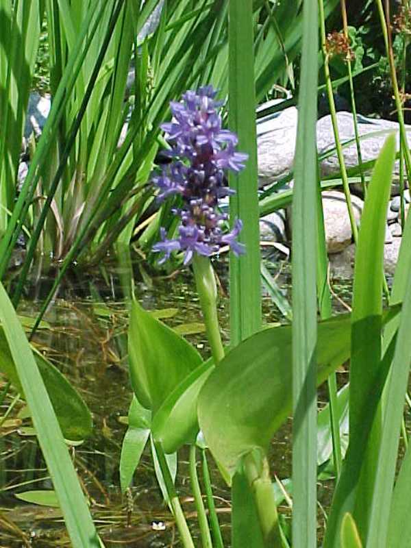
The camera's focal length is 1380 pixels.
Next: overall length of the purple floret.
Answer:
Around 3.4 inches, longest side.
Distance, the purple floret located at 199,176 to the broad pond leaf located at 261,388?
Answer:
About 4.7 inches apart.
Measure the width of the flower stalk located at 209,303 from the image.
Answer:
That'd be about 0.3 inches.
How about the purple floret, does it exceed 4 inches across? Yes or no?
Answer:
no
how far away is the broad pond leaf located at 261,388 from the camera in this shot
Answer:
Its depth is about 29.2 inches.
